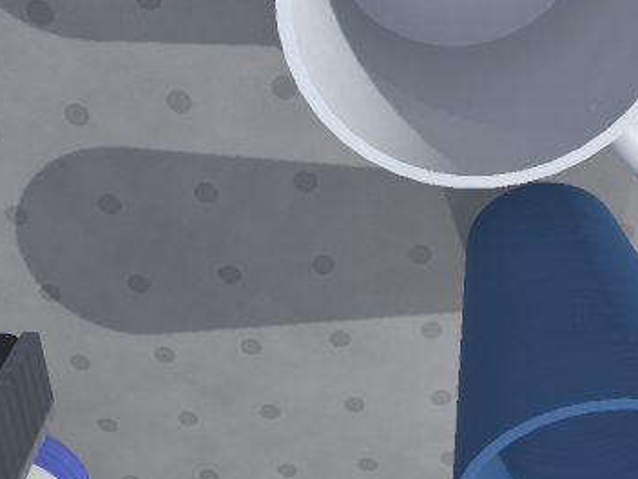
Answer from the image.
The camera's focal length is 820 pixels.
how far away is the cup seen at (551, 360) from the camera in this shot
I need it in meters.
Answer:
0.186 m, roughly.
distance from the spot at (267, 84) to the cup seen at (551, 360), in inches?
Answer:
I get 4.8 in.
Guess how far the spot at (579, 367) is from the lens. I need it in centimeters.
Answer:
It's about 18.0 cm away.
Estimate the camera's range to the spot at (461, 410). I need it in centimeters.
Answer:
About 20.6 cm from the camera.
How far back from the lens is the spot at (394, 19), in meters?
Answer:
Roughly 0.232 m from the viewpoint.
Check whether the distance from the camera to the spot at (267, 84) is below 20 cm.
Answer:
no
